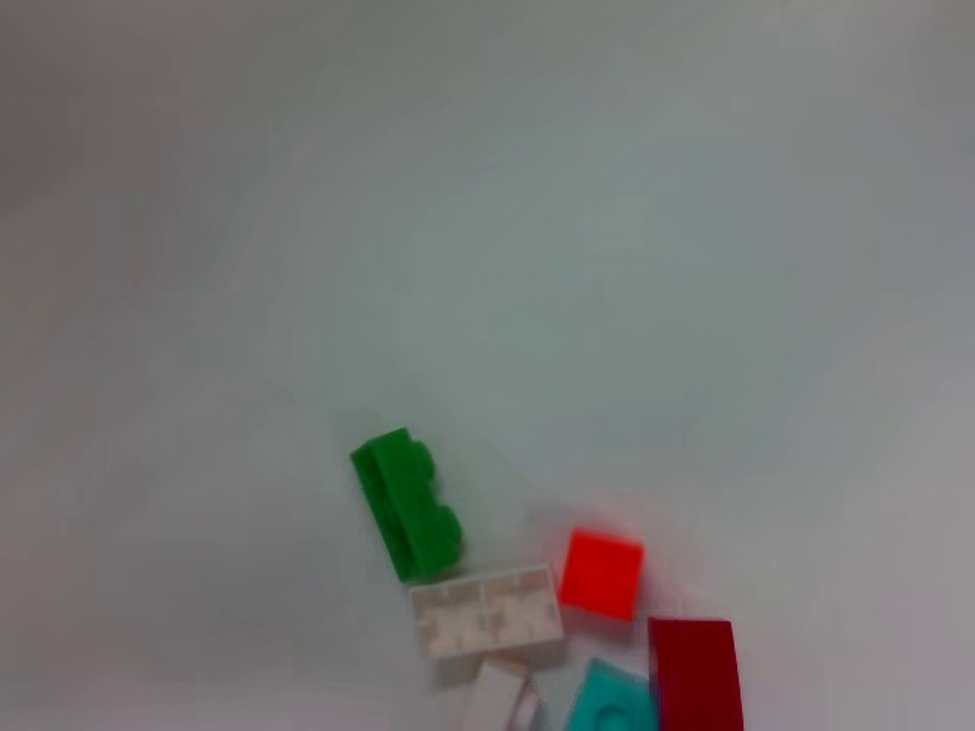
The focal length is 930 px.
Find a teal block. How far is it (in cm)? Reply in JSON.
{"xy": [613, 704], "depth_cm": 19.3}
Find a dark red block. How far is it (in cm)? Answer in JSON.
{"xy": [698, 672], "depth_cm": 18.7}
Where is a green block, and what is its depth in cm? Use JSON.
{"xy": [407, 504], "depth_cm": 19.7}
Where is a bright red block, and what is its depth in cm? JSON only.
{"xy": [602, 574], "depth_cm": 19.6}
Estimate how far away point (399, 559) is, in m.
0.206
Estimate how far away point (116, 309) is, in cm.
22.2
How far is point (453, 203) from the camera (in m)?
0.211
